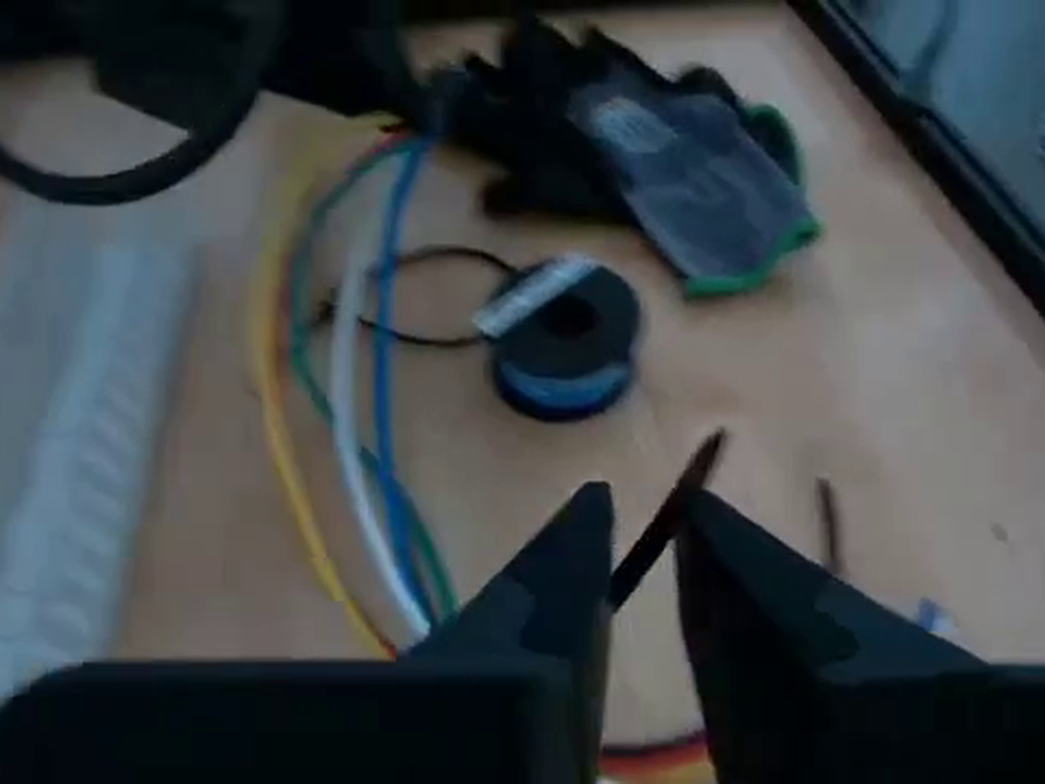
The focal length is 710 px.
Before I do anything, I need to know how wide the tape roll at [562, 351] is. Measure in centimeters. 7 centimeters.
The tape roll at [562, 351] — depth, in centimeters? 30 centimeters.
